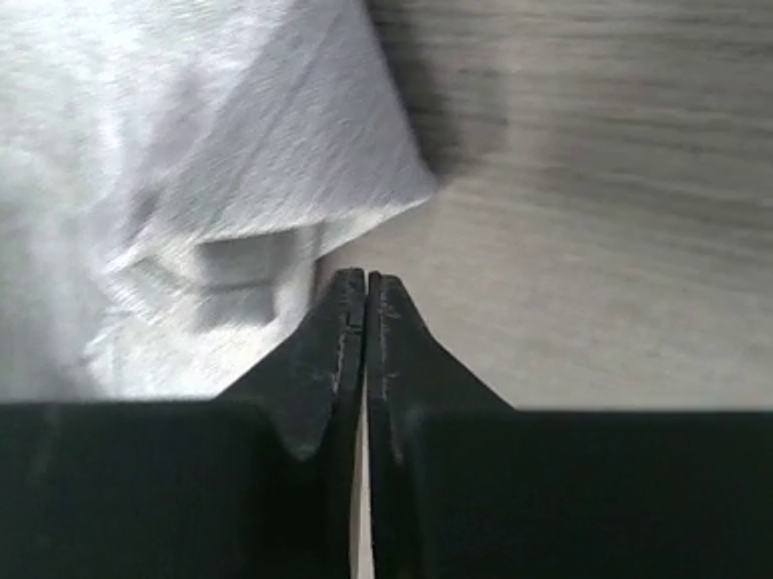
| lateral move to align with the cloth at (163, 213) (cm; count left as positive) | +4 |
